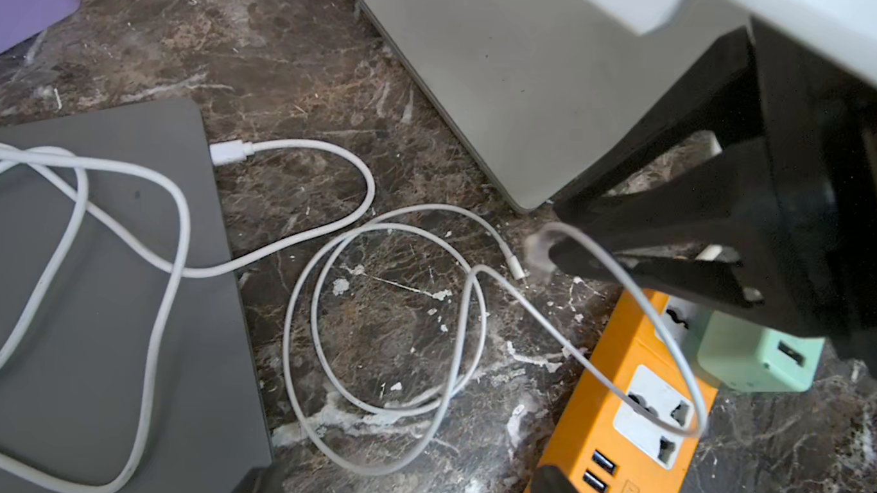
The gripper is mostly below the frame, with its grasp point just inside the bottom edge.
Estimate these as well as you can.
**Distance, please: fingertips to the orange power strip. No need to be exact.**
0.15 metres

